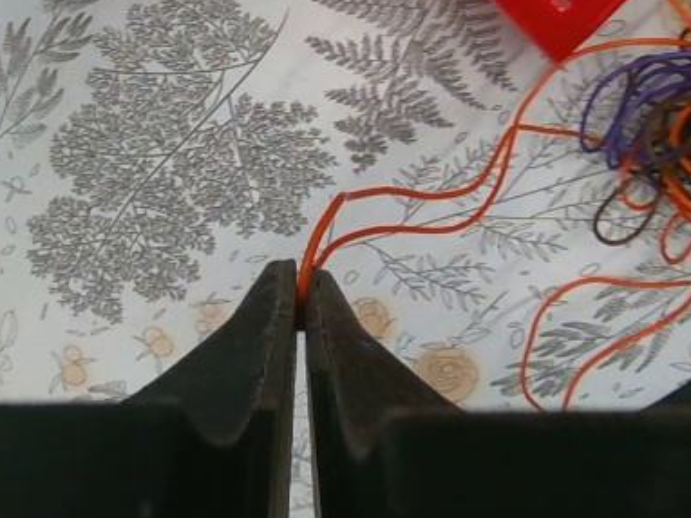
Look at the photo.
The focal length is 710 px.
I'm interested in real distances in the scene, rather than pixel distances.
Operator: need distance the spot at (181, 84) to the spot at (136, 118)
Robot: 0.024 m.
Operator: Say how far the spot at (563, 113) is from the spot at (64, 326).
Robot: 0.228 m.
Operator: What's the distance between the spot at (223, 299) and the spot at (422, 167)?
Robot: 0.101 m.
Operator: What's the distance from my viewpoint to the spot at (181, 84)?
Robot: 0.265 m.
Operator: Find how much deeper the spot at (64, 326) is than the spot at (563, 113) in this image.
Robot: 0.062 m.
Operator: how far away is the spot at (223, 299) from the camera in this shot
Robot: 0.300 m.
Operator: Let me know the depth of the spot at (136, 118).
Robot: 0.273 m.
